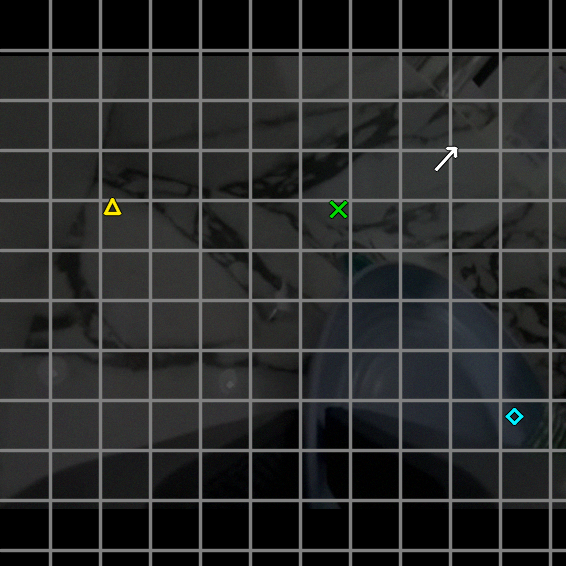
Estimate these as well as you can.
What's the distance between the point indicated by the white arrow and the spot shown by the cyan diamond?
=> About 22.9cm
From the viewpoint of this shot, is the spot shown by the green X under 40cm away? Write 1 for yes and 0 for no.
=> 1
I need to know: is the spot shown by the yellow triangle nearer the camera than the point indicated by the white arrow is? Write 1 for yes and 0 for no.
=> 1
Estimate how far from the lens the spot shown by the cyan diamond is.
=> About 16.9cm
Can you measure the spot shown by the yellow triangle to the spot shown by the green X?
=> About 16.1cm
